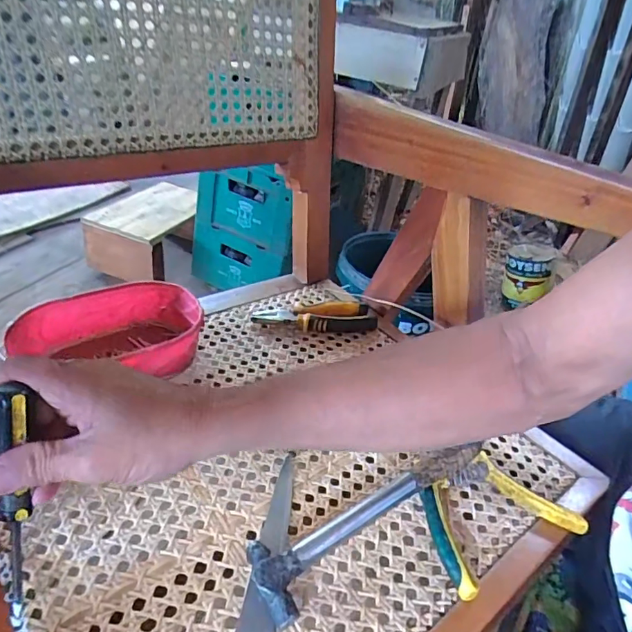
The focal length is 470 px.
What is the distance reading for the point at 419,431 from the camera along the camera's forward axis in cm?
33.0

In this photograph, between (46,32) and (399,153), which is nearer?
(46,32)

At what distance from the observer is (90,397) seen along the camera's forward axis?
0.901 ft

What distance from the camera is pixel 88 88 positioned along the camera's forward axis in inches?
17.56

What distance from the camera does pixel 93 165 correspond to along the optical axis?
47.2 cm

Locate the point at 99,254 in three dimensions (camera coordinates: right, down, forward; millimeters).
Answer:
(-646, -184, 1413)

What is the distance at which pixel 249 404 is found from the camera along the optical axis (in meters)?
0.299

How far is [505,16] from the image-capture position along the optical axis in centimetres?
206.2

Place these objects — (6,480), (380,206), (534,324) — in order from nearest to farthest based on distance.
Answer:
(6,480)
(534,324)
(380,206)

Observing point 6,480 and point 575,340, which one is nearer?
point 6,480

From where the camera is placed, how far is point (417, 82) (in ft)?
3.796

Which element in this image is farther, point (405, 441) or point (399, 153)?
point (399, 153)

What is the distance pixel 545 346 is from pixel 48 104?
46.4 centimetres

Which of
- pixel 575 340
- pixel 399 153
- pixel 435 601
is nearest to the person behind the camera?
pixel 575 340

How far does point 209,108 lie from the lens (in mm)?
527

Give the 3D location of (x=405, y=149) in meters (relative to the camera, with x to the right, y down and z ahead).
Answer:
(0.104, -0.194, 0.550)

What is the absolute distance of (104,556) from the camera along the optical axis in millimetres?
353

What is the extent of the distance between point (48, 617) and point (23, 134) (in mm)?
389

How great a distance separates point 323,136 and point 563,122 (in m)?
1.968

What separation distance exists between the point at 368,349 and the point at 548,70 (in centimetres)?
216.5

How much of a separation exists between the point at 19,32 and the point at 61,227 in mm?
1394

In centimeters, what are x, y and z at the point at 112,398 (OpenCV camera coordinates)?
(-11.8, 4.8, 27.4)

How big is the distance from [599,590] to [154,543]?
0.383 metres
